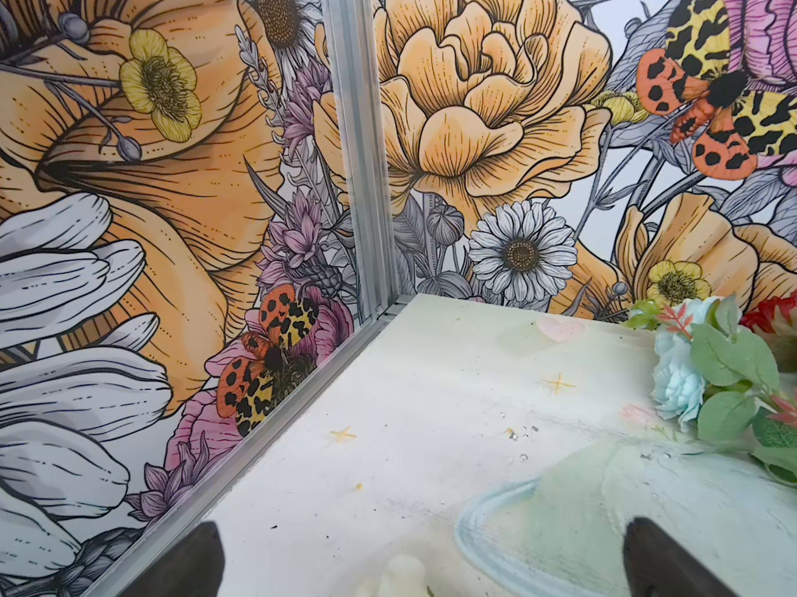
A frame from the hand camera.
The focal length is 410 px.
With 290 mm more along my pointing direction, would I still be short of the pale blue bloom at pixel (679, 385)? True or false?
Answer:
false
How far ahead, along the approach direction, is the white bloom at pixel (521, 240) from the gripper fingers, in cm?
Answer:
38.9 cm
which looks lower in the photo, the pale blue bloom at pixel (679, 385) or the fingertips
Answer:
the fingertips
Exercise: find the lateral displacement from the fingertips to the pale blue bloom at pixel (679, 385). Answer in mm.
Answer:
182 mm right
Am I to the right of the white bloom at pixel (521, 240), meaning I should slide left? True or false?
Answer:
false
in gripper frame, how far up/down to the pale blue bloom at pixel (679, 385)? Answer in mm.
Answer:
89 mm down
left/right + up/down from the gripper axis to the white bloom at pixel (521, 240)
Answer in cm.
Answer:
10.5 cm right; 5.2 cm down
